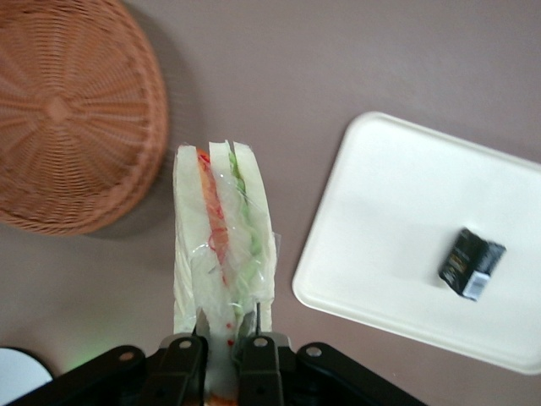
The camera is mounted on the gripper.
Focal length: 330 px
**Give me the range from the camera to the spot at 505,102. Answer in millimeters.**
378 mm.

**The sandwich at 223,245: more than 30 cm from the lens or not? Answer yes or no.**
no

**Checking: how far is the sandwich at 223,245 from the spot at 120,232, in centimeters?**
It comes to 35.0 cm.

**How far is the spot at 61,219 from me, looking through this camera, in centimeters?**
Somewhere near 39.7 cm.

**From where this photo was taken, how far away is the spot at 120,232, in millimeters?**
The camera is 449 mm from the spot at 120,232.

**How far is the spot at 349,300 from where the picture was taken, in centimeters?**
It's about 45.4 cm away.

